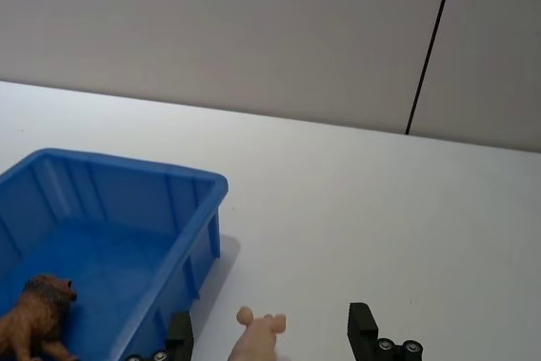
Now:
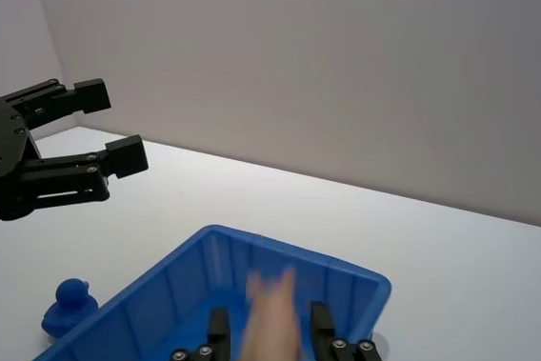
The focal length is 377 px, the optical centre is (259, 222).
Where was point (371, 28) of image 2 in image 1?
out of view
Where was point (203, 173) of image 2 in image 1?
[46, 107]
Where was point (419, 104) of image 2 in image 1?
[258, 14]
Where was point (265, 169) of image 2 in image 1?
[117, 97]
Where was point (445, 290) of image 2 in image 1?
[291, 189]
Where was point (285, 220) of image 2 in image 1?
[139, 145]
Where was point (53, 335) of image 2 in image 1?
out of view
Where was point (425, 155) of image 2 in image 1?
[271, 68]
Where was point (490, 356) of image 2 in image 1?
[325, 236]
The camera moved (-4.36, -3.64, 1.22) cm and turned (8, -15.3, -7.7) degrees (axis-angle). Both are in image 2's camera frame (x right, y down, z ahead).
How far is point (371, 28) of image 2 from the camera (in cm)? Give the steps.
In image 1: out of view, so can't triangulate
Depth ≈ 44.6 cm
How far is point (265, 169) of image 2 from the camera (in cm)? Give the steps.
In image 1: (117, 97)
Lens distortion: small
With the camera's turn undone = (117, 97) rotated by (-8, 15.3, 7.7) degrees = (239, 149)
Shift in x = 239 − 265 = -26 px
Pixels from centre = 239 − 259 = -20 px
Depth = (focal length × move right − pixels from centre × move ahead) ÷ shift = (377 × (-4.36) − (-20) × 1.22) ÷ (-26) = (-1643.72 − (-24.4)) ÷ (-26) = -1619.32 ÷ (-26) = 62.3 cm
